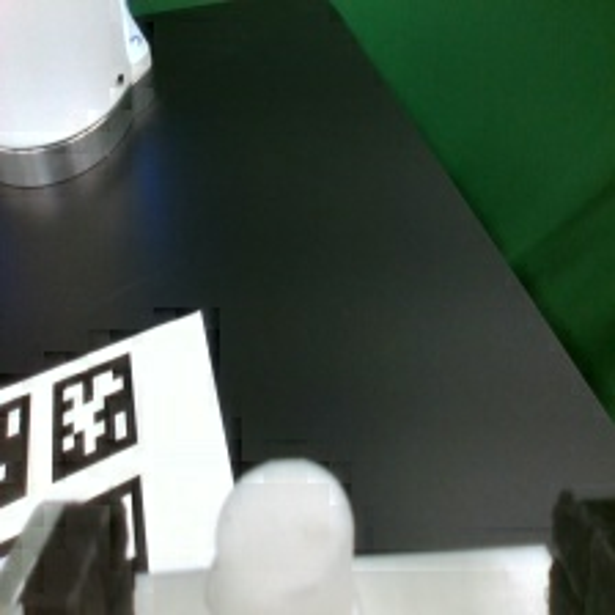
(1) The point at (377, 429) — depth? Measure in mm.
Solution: I'd say 282 mm.
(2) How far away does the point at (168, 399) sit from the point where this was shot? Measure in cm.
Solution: The point at (168, 399) sits about 28.5 cm away.
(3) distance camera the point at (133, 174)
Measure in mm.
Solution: I'd estimate 401 mm.
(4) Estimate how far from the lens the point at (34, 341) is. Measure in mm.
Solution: It's roughly 303 mm from the lens.
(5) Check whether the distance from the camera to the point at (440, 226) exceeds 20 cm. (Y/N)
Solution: Y
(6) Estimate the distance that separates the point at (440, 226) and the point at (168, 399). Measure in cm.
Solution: 24.2 cm
